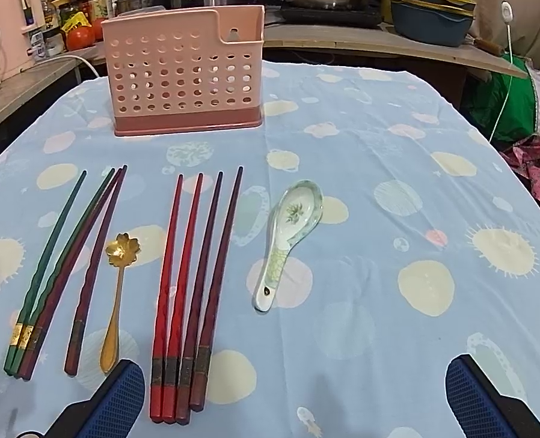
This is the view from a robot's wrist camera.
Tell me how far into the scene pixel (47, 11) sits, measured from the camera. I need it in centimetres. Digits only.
89.6
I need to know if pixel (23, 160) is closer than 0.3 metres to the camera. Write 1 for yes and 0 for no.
0
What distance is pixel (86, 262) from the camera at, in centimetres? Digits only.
27.7
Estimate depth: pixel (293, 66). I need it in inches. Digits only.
25.9
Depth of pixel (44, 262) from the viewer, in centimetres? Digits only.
27.5
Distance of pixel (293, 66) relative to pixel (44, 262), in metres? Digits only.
0.550
